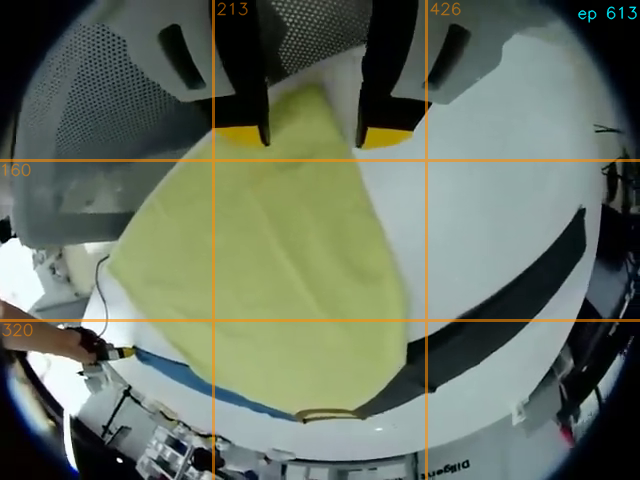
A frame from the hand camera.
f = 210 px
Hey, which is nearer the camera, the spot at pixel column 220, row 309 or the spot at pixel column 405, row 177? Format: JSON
{"estimate": "spot at pixel column 405, row 177"}
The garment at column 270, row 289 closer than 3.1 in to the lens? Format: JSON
{"estimate": false}
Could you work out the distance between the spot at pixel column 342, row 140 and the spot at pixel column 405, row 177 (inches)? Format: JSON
{"estimate_in": 1.9}
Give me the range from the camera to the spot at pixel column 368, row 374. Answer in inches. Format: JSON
{"estimate_in": 8.4}
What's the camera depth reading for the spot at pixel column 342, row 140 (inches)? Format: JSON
{"estimate_in": 5.0}
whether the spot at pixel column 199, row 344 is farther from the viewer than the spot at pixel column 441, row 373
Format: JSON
{"estimate": true}
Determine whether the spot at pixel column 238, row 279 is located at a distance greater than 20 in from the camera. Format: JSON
{"estimate": false}
